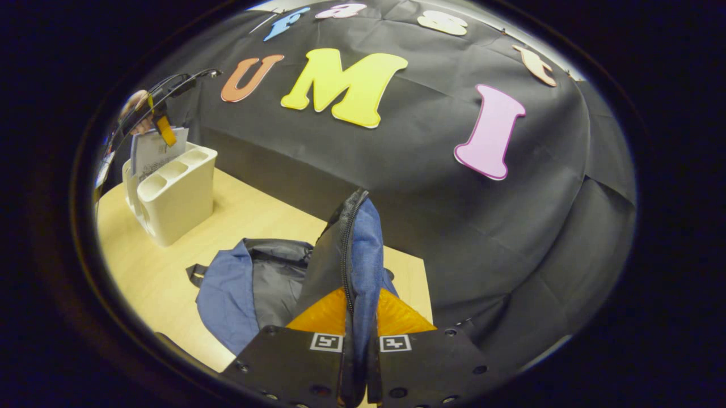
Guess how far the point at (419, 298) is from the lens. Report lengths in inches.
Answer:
Looks like 17.6in.
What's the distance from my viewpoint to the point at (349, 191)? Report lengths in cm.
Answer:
I'd estimate 54.2cm.
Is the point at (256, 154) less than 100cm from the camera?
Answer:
yes
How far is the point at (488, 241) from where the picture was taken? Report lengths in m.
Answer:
Somewhere near 0.467m.
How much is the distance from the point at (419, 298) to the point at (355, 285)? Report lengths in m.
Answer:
0.409m
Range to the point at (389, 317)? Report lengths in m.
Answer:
Close to 0.098m.
